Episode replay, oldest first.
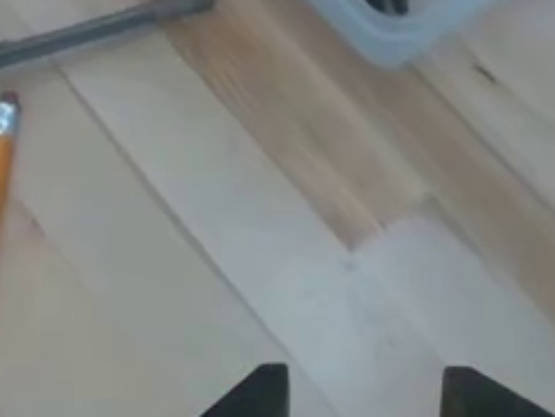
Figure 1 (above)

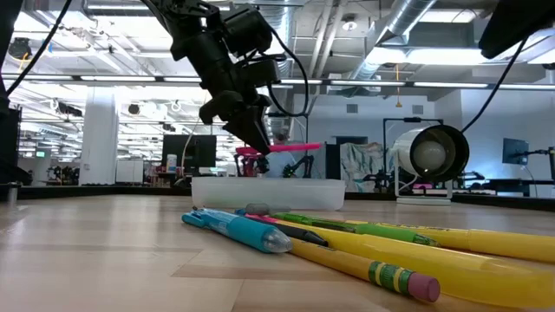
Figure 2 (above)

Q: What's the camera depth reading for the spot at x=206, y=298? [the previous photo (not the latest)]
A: 27.8 centimetres.
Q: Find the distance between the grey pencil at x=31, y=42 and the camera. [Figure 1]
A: 30.7 centimetres.
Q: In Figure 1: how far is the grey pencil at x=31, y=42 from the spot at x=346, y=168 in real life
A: 13.6 centimetres.
